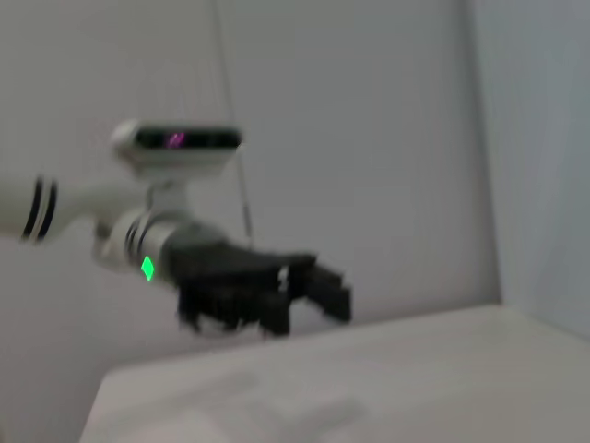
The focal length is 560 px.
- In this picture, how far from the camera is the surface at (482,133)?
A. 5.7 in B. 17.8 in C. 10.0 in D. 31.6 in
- D. 31.6 in
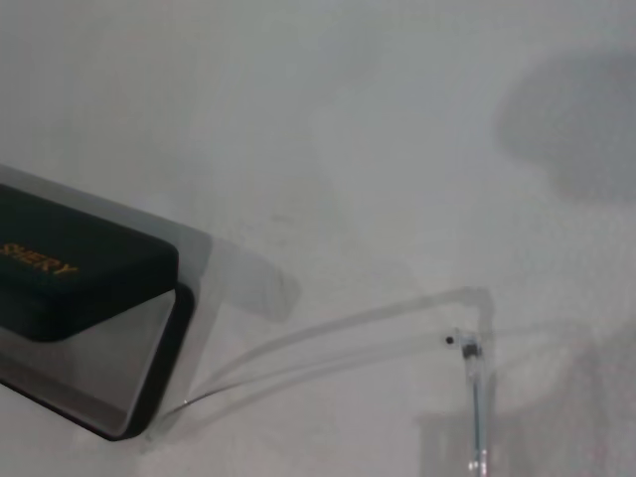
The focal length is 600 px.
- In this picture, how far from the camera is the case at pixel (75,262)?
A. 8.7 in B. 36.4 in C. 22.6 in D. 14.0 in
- A. 8.7 in
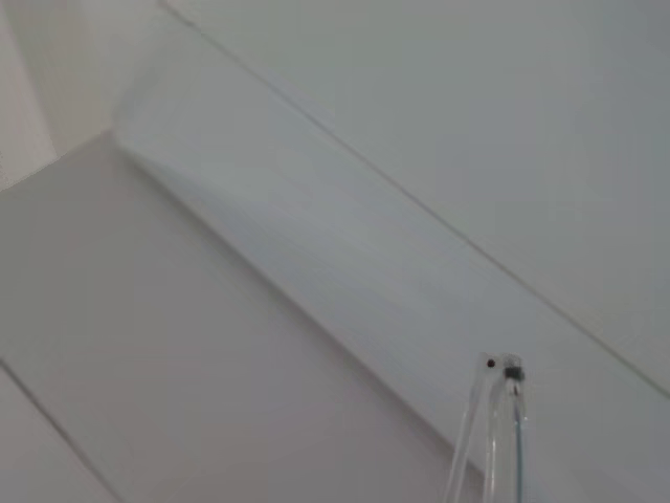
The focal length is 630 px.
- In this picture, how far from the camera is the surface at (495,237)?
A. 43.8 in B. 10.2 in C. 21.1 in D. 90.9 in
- C. 21.1 in
